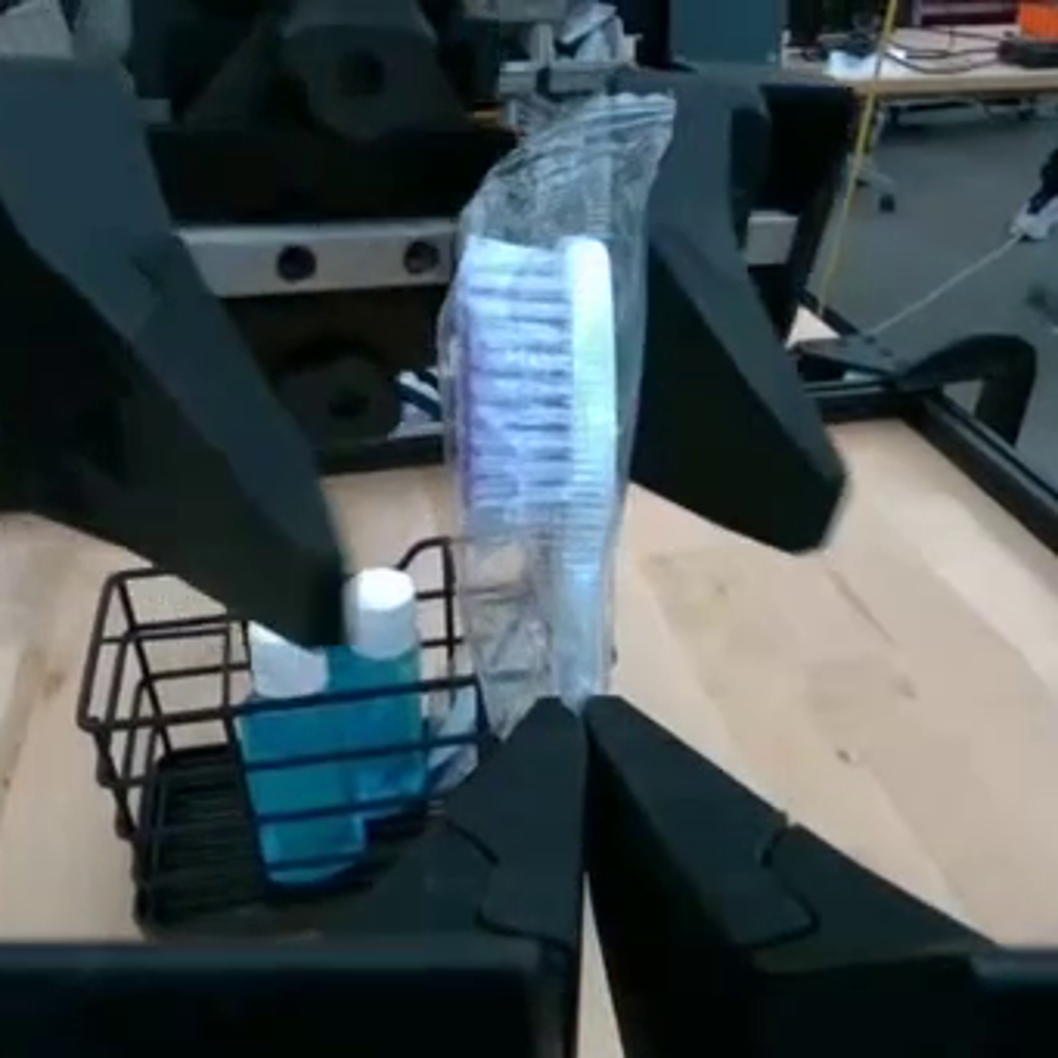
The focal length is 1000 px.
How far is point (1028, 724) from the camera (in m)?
0.401
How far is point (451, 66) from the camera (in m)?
0.159
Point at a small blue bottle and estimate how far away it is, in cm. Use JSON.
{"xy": [311, 848], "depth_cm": 31.1}
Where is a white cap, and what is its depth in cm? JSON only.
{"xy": [383, 618], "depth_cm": 30.6}
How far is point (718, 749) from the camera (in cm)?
39.1
